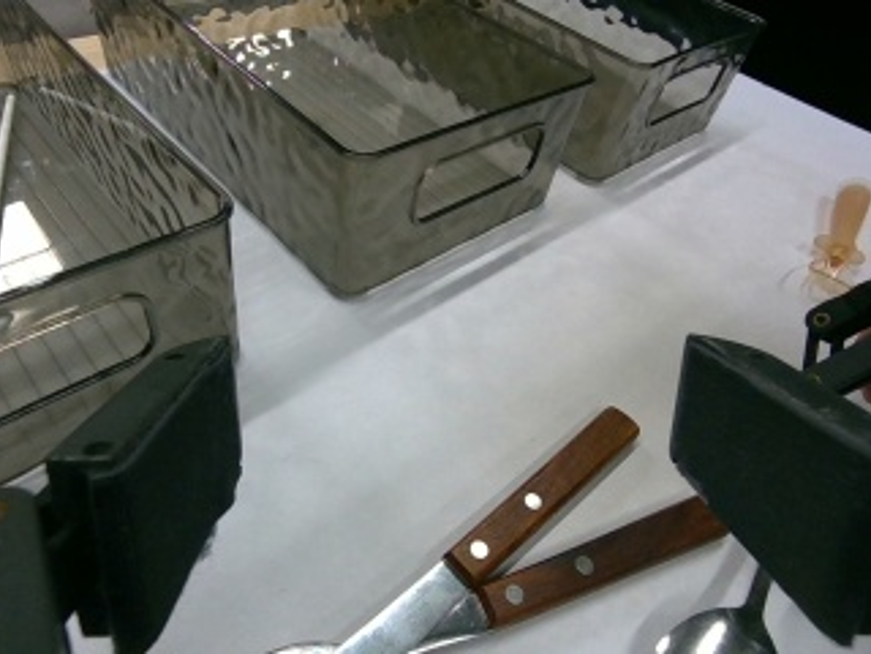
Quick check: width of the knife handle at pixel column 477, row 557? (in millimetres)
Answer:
15 mm
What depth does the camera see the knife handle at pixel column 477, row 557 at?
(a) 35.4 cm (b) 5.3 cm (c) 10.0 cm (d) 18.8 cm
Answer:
d
